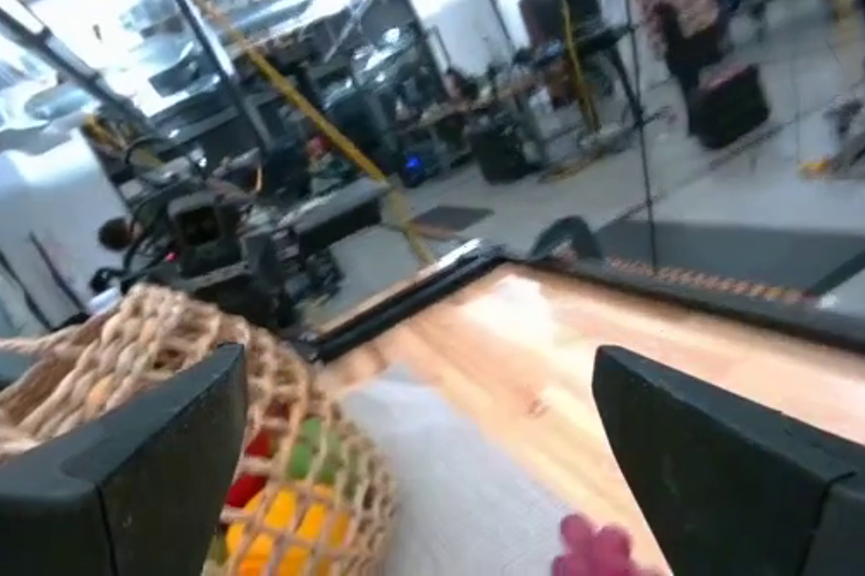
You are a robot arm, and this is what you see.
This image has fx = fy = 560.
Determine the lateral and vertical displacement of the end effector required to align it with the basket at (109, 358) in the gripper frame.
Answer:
Move the gripper 14.5 centimeters left and 8.3 centimeters down.
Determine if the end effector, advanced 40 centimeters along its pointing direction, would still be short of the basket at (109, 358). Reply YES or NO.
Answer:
NO.
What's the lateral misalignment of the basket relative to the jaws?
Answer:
It's 14.5 centimeters left.
